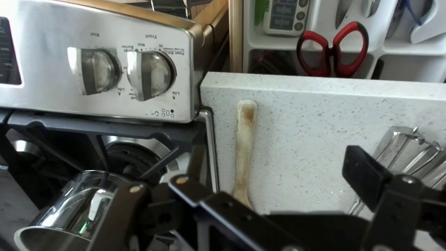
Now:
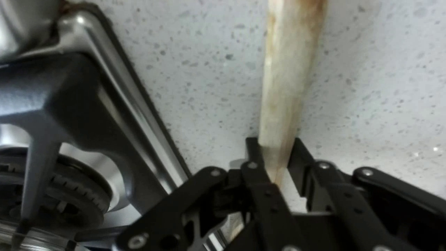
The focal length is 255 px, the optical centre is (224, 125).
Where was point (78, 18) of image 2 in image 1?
[205, 112]
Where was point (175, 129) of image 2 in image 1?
[220, 154]
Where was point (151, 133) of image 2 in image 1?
[211, 154]
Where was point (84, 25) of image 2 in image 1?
[207, 114]
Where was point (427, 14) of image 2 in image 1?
[321, 137]
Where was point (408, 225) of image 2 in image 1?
on the gripper
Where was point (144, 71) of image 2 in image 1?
[217, 130]
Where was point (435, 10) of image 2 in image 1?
[323, 137]
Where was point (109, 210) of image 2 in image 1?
hidden
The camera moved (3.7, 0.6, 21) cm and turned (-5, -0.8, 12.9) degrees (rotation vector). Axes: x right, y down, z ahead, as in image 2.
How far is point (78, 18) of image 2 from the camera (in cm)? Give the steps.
Match in image 1: (205, 112)
Lens distortion: small
Without the rotation = (205, 112) rotated by (5, 0.8, -12.9) degrees = (203, 94)
Disparity in x = 203 − 78 = 125 px
Pixels from centre = 203 − 224 = -21 px
Depth = (focal length × move right − pixels from centre × move ahead) ÷ disparity = (255 × 3.7 − (-21) × 21) ÷ 125 = (943.5 − (-441)) ÷ 125 = 1384.5 ÷ 125 = 11.1 cm
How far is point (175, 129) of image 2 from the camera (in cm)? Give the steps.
Match in image 1: (220, 154)
Lens distortion: small
Without the rotation = (220, 154) rotated by (5, 0.8, -12.9) degrees = (228, 132)
Disparity in x = 228 − 175 = 53 px
Pixels from centre = 228 − 224 = 4 px
Depth = (focal length × move right − pixels from centre × move ahead) ÷ disparity = (255 × 3.7 − 4 × 21) ÷ 53 = (943.5 − 84) ÷ 53 = 859.5 ÷ 53 = 16.2 cm
